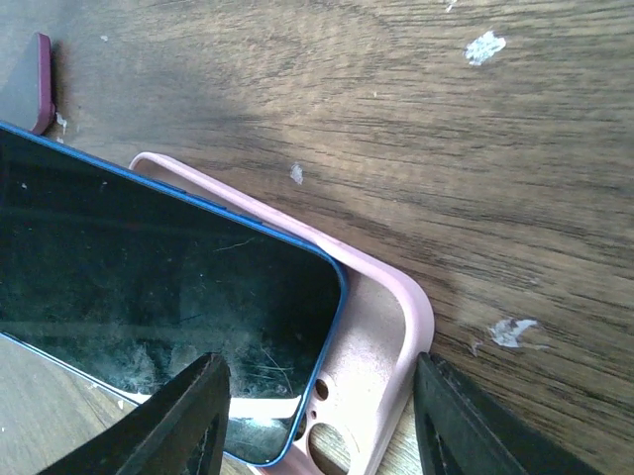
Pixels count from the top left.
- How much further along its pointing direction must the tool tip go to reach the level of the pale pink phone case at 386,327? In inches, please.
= 0.4
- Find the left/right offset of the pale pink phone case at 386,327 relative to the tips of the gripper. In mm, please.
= right: 17
